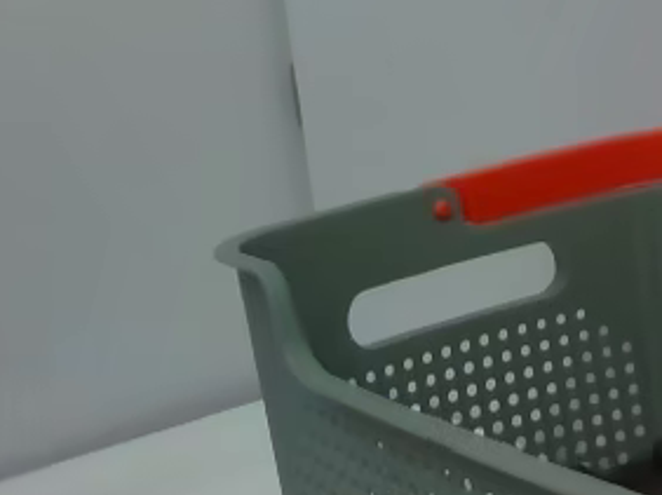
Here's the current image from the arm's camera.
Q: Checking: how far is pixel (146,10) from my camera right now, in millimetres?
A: approximately 952 mm
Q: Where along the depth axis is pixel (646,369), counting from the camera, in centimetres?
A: approximately 69.7 cm
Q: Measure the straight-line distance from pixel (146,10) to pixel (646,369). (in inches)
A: approximately 17.1 in
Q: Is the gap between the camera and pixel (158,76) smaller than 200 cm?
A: yes
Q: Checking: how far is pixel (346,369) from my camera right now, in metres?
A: approximately 0.627 m
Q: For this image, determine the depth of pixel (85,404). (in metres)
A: approximately 0.974 m
